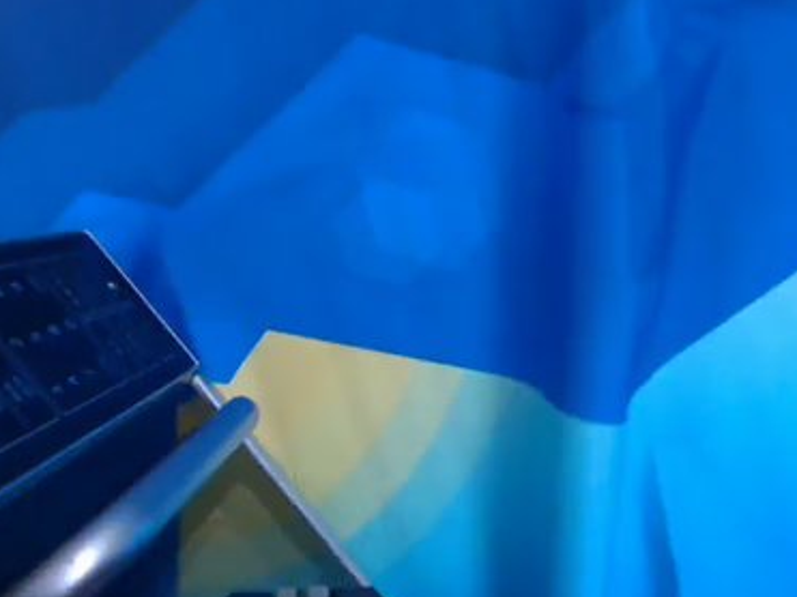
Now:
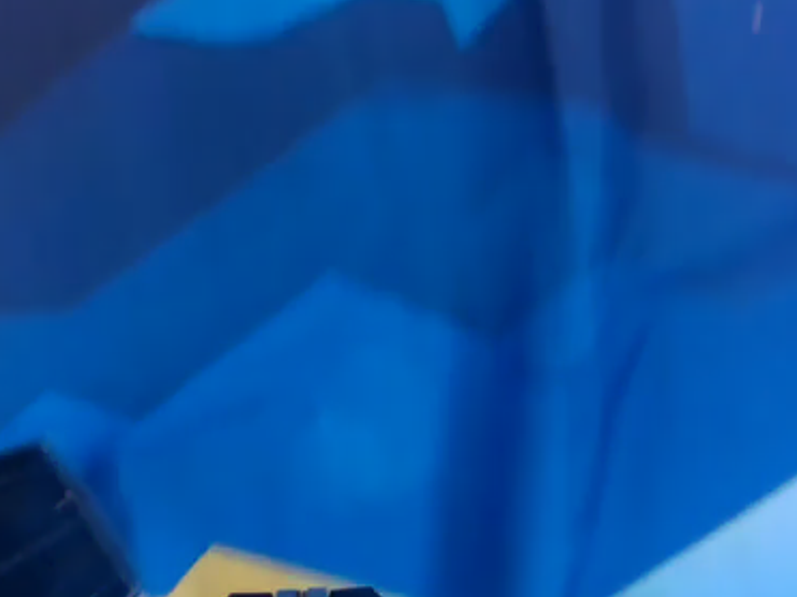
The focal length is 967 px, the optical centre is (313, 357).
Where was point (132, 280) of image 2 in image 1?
[158, 62]
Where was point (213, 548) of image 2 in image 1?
[269, 333]
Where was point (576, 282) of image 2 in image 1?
[625, 8]
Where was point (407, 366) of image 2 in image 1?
[448, 127]
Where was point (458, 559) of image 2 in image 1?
[513, 326]
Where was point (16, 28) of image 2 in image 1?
out of view
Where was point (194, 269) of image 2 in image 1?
[220, 43]
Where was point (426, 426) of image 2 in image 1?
[472, 190]
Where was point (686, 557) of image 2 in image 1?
[757, 306]
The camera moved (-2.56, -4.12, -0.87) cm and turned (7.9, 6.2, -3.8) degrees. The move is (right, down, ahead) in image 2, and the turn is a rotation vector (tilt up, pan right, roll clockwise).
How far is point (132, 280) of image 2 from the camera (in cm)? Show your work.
In image 1: (158, 62)
Lens distortion: small
Corrected for the turn = (158, 62) rotated by (-7.9, -6.2, 3.8) degrees = (71, 185)
Parallax in y = 185 - 280 = -95 px
Pixels from centre = 185 - 357 = -172 px
Depth = (focal length · move down - pixels from centre · move ahead) / parallax = (967 · (-4.12) - (-172) · (-0.87)) / (-95) = (-3984.04 - 149.64) / (-95) = -4133.68 / (-95) = 43.5 cm
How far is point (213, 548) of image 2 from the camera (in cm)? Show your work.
In image 1: (269, 333)
Lens distortion: small
Corrected for the turn = (269, 333) rotated by (-7.9, -6.2, 3.8) degrees = (160, 461)
Parallax in y = 461 - 548 = -87 px
Pixels from centre = 461 - 357 = 104 px
Depth = (focal length · move down - pixels from centre · move ahead) / parallax = (967 · (-4.12) - 104 · (-0.87)) / (-87) = (-3984.04 - (-90.48)) / (-87) = -3893.56 / (-87) = 44.8 cm
